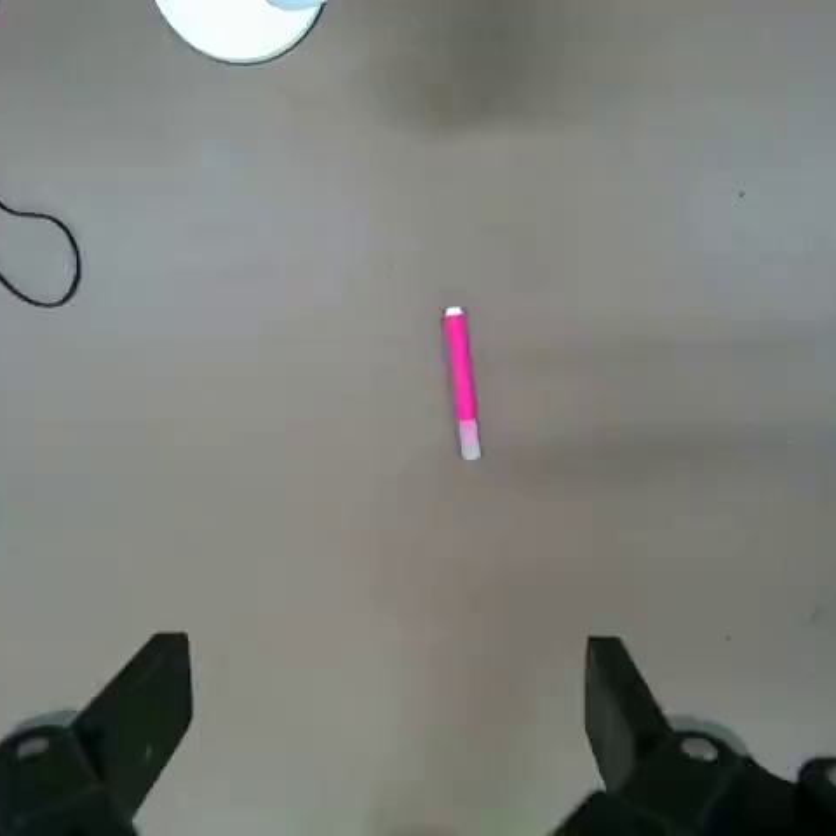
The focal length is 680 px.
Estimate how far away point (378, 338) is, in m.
0.58
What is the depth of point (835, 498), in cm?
61.7
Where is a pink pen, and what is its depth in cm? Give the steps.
Pixel: (462, 378)
Opposite edges: (454, 306), (471, 460)
Size in the image = sqrt((471 - 454)^2 + (460 - 306)^2) = 155 px
True size ≈ 13.5 cm
Depth = focal length * true size / size in the image = 680 * 13.5 / 155 = 59.2 cm
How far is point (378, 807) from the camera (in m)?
0.68
